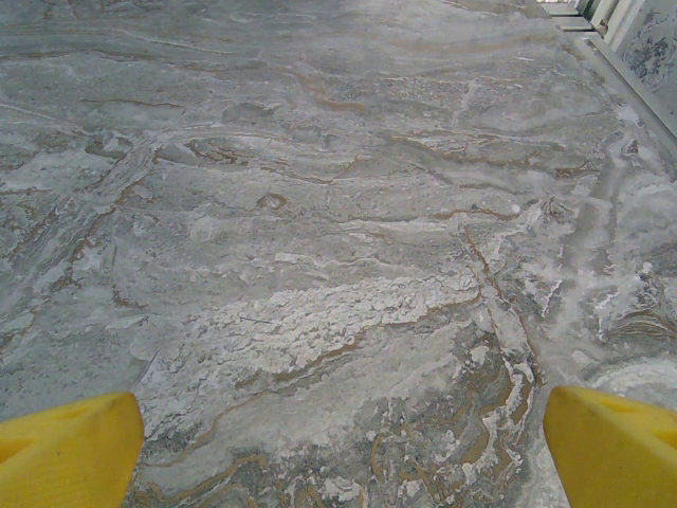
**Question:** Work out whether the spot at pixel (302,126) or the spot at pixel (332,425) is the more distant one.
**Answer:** spot at pixel (302,126)

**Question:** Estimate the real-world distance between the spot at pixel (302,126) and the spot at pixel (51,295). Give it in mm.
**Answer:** 155

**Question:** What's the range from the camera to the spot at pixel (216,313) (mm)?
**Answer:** 171

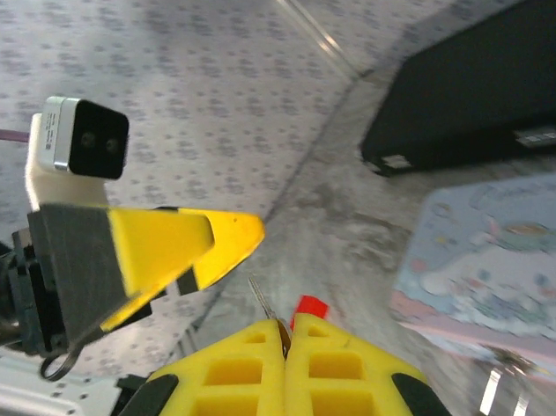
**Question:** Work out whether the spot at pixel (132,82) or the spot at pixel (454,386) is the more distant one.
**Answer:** spot at pixel (132,82)

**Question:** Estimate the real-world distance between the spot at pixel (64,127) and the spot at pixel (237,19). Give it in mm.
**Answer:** 685

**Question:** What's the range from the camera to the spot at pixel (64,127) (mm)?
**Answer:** 182

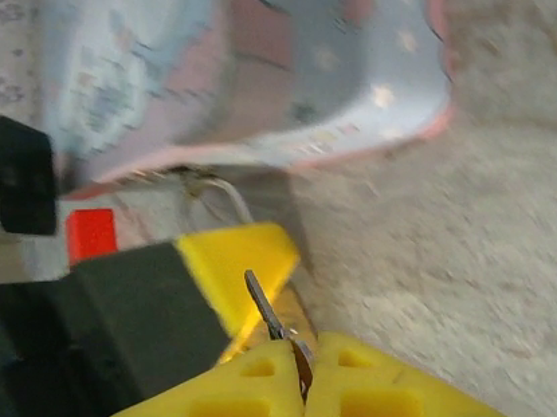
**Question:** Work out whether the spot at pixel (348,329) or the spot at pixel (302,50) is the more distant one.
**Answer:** spot at pixel (348,329)

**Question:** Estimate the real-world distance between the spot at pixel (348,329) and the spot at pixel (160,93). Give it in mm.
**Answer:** 107

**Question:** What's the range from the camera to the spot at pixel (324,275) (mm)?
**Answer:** 197

